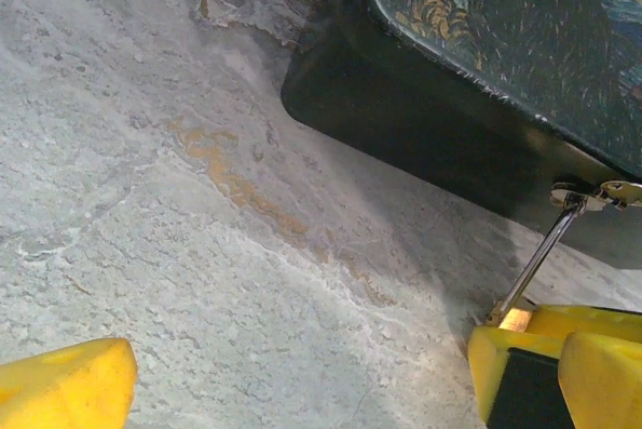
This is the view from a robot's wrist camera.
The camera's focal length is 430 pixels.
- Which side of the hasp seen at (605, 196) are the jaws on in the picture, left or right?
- Left.
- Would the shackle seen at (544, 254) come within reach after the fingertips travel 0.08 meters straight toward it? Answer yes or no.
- No.
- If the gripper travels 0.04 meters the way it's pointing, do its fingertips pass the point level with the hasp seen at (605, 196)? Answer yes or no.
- No.
